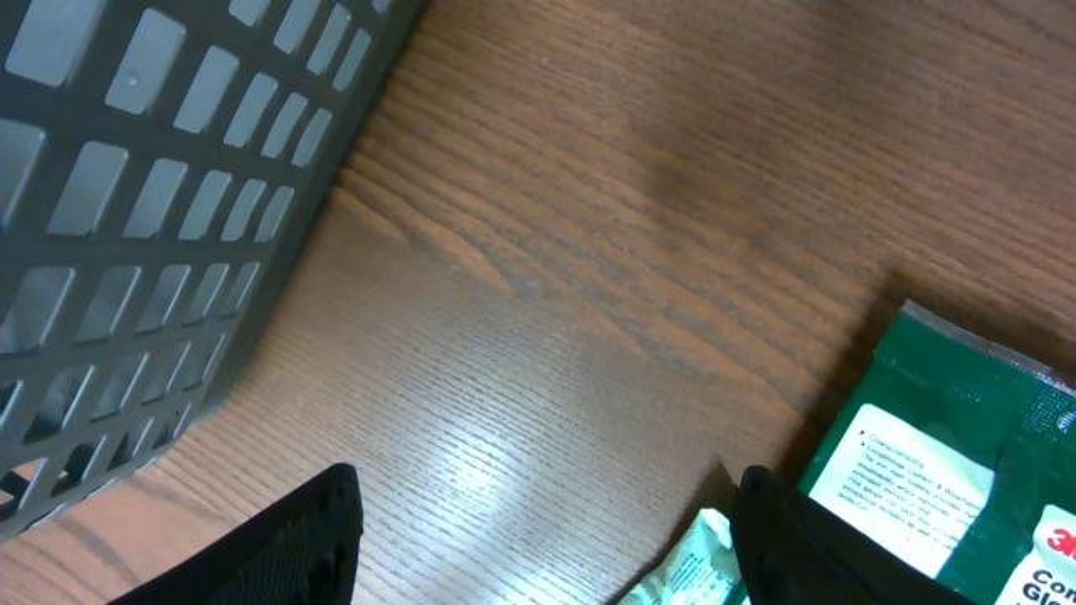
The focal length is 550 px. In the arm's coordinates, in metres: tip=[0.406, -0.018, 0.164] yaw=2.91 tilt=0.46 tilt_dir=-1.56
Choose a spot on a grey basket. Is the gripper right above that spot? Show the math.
Grey basket: at (185, 103)
Spot straight below the gripper: (581, 369)
Error right in the image ≈ -0.108 m
Error up in the image ≈ 0.089 m
Image right, in the arm's axes = (cos(yaw), sin(yaw)) = (cos(2.91), sin(2.91)) = (-0.973, 0.230)
Image up, in the arm's axes = (-sin(yaw), cos(yaw)) = (-0.230, -0.973)
Move = error right × image right + error up × image up = -0.108 × (-0.973, 0.230) + 0.089 × (-0.230, -0.973) = (0.085, -0.111) m
Goal = tip + move = (0.406, -0.018) + (0.085, -0.111) = (0.491, -0.129) m
Distance to move = √(0.085² + (-0.111)²) = 0.140 m
Lined up (within 0.02 m)? 0.140 ≥ 0.02, so no
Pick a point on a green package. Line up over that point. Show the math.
Green package: at (944, 468)
Spot straight below the gripper: (581, 369)
Error right in the image ≈ 0.141 m
Error up in the image ≈ -0.028 m
Image right, in the arm's axes = (cos(yaw), sin(yaw)) = (cos(2.91), sin(2.91)) = (-0.973, 0.230)
Image up, in the arm's axes = (-sin(yaw), cos(yaw)) = (-0.230, -0.973)
Move = error right × image right + error up × image up = 0.141 × (-0.973, 0.230) + (-0.028) × (-0.230, -0.973) = (-0.131, 0.060) m
Goal = tip + move = (0.406, -0.018) + (-0.131, 0.060) = (0.275, 0.042) m
Distance to move = √((-0.131)² + 0.060²) = 0.144 m
Lined up before the move (within 0.02 m)? 0.144 ≥ 0.02, so no
